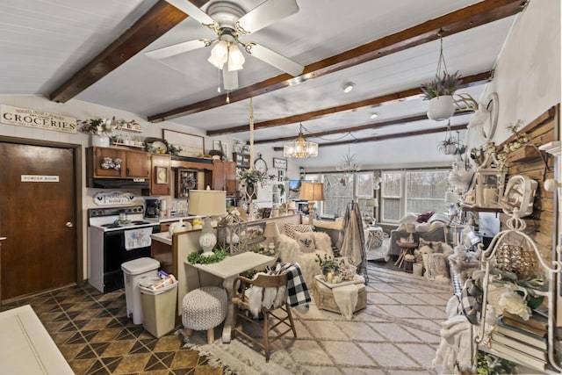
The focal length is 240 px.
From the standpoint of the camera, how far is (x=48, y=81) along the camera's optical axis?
2.79 m

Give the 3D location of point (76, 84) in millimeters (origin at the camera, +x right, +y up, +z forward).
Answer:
(-2294, 1154, 2643)

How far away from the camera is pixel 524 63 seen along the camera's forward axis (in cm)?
169

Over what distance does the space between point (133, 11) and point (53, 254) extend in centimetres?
364

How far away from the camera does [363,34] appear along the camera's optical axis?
2027mm

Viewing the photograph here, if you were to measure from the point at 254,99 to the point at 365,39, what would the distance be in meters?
1.89

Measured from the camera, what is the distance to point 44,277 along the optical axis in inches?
133

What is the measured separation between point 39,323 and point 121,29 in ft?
6.76

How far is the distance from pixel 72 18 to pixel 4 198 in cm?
284

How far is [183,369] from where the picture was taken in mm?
2008

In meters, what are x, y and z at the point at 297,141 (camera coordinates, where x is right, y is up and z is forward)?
(0.31, 0.87, 4.49)

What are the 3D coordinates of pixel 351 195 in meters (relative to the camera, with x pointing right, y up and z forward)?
(2.51, -0.28, 8.36)

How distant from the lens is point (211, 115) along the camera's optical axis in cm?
438

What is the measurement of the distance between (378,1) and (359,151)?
6052 millimetres

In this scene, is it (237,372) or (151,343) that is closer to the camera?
(237,372)

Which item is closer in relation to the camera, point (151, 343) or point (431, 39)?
point (431, 39)

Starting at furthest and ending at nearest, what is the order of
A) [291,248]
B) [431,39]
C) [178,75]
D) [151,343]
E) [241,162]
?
[241,162] → [291,248] → [178,75] → [151,343] → [431,39]

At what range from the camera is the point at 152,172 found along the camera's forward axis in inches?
167

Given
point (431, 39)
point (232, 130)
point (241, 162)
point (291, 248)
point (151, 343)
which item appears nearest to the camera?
point (431, 39)

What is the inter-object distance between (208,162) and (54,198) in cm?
261

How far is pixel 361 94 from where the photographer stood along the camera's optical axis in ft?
11.1

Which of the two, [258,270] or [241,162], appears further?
[241,162]

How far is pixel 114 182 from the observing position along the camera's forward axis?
372 cm
